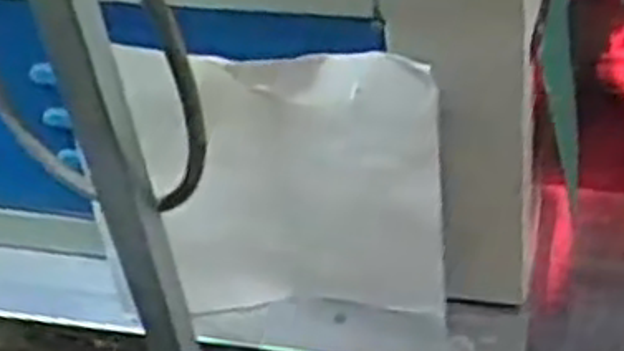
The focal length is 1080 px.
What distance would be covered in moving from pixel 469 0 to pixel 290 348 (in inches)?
13.41

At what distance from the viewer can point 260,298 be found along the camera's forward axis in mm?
910

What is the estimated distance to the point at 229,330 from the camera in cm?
90.2

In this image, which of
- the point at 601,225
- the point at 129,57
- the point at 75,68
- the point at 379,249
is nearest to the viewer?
the point at 75,68

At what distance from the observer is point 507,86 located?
755 millimetres

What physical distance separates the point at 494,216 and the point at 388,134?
12.4 centimetres

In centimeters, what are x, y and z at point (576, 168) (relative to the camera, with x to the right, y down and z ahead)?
(24.7, -0.7, 99.3)

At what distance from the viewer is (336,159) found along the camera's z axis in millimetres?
801

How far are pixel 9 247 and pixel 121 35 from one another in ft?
1.015

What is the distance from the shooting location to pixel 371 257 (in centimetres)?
85.8

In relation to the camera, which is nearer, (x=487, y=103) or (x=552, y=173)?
(x=487, y=103)

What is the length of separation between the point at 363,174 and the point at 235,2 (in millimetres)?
168

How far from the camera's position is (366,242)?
2.787 feet

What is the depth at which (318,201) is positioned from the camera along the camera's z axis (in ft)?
2.726

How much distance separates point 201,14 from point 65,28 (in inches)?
4.58

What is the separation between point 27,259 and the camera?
3.227ft

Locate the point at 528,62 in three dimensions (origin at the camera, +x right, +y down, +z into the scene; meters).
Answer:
(0.152, -0.079, 0.744)

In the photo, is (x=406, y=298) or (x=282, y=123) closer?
(x=282, y=123)

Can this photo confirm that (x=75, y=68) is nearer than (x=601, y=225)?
Yes

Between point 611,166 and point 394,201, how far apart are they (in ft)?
1.071

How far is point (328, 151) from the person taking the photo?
0.798 meters

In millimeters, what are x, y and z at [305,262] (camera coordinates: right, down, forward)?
(-5, 70, 871)

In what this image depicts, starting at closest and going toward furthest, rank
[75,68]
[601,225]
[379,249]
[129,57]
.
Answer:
1. [75,68]
2. [129,57]
3. [379,249]
4. [601,225]
